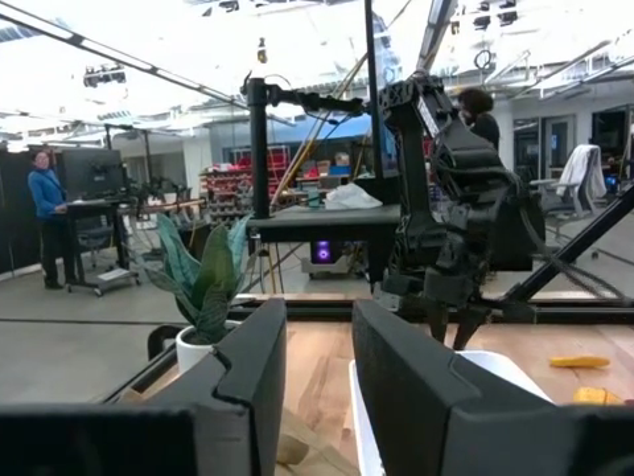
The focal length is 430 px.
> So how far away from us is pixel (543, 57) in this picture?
177.8 in
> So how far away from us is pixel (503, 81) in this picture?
183.3 in
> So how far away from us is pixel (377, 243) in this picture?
42.7 in
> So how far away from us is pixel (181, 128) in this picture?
190.1 in
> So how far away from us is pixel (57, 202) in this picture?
144.5 in
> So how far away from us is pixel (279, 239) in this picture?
46.6 in
